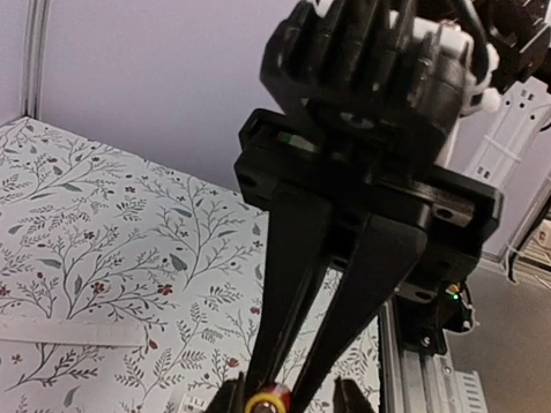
(1) Please report the distance between the lens and the point at (x=399, y=325). (in cm) Tell me briefly.
Solution: I'd estimate 46.7 centimetres.
(2) is the point at (x=144, y=177) closer than 40 centimetres to the camera
Answer yes or no.
Solution: no
(3) Along the viewing direction, how far away is the point at (x=233, y=344)? (in cm) Tell me briefly.
Solution: About 38.7 centimetres from the camera.
(4) Need depth of the point at (x=0, y=254) from the camera. (in cm) Tell me briefly.
Solution: The point at (x=0, y=254) sits about 37.6 centimetres away.
(5) From where this photo was taken, how far away is the point at (x=101, y=250)? (in cm) Tell me briefly.
Solution: 44.0 centimetres.
